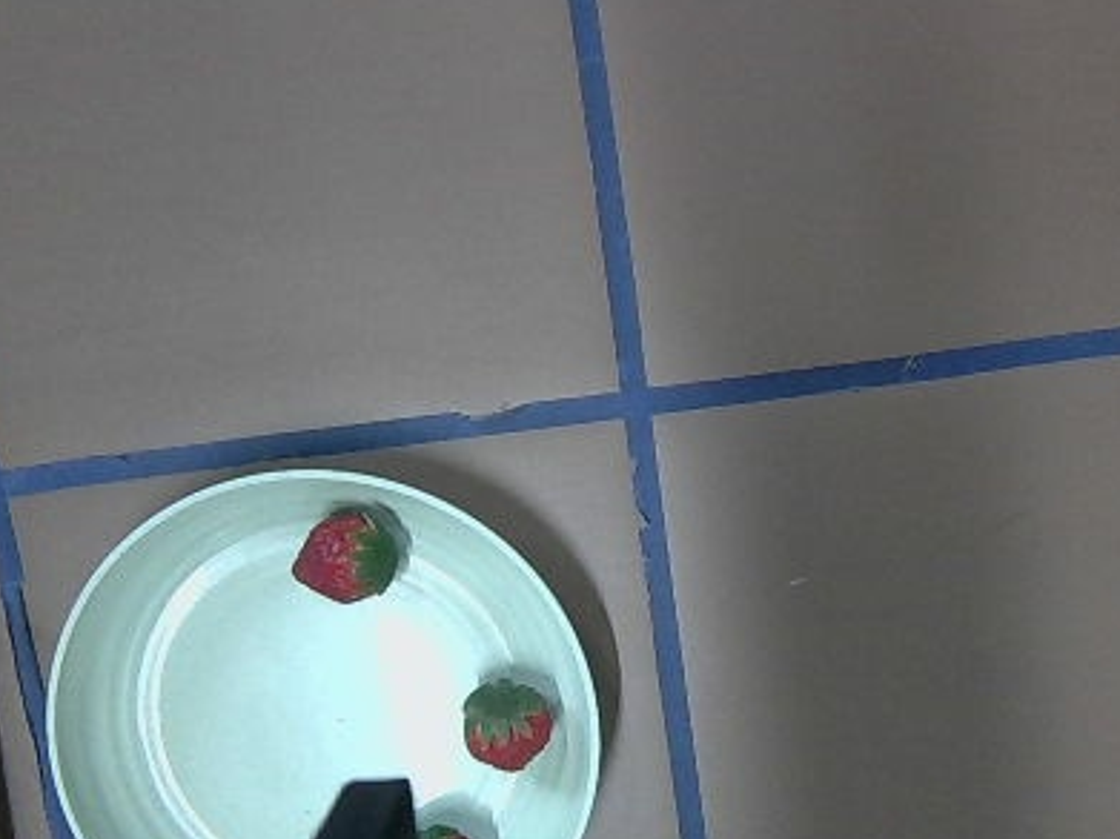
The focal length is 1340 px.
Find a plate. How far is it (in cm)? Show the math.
Pixel: (219, 691)
Edges: (51, 676), (598, 758)
Span in pixels = √((598 − 51)² + (758 − 676)²) = 553 px
Real span ≈ 19.6 cm
Distance from the camera = focal length × real span ÷ span in pixels = 1340 × 19.6 ÷ 553 = 47.5 cm
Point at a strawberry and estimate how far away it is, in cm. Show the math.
Pixel: (505, 711)
Edges: (508, 680), (508, 768)
Span in pixels = 768 − 680 = 88 px
Real span ≈ 3.1 cm
Distance from the camera = focal length × real span ÷ span in pixels = 1340 × 3.1 ÷ 88 = 47.2 cm
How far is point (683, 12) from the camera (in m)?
0.461
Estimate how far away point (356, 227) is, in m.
0.473
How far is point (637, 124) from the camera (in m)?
0.467
